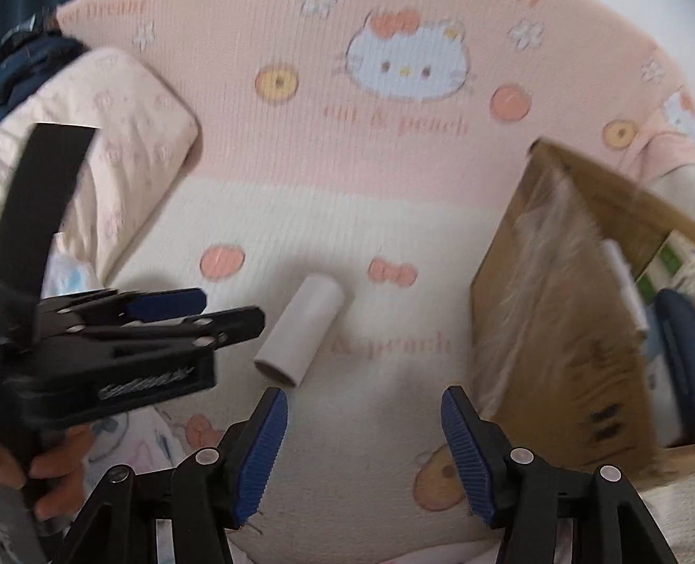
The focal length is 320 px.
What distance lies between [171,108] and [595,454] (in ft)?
2.019

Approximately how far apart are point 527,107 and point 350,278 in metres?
0.386

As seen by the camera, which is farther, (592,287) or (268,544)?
(268,544)

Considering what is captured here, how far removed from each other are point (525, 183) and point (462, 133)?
27.7 cm

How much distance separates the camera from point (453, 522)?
0.203 meters

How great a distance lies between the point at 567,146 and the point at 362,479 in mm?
553

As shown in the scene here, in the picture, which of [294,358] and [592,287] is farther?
[294,358]

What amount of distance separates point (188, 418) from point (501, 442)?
0.264m

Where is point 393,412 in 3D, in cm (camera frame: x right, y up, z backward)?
(4.0, -11.4, -26.7)

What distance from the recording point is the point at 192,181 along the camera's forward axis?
44.6 centimetres

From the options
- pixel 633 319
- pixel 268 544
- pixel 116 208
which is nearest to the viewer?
pixel 633 319

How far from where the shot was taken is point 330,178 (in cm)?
45.3

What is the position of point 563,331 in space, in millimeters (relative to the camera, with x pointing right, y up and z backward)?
(115, -24, -143)

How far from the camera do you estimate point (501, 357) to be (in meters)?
0.210

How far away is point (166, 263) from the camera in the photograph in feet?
1.151

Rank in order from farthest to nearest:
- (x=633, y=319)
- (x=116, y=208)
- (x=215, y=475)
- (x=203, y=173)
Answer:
1. (x=203, y=173)
2. (x=116, y=208)
3. (x=633, y=319)
4. (x=215, y=475)

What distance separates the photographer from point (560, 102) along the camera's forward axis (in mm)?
375

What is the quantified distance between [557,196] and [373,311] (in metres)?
0.214

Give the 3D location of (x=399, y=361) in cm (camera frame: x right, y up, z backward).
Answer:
(4.9, -7.5, -29.8)

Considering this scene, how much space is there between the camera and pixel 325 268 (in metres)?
0.360

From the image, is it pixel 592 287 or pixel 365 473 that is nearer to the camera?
pixel 592 287

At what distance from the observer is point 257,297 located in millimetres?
331

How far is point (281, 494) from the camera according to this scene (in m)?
0.216
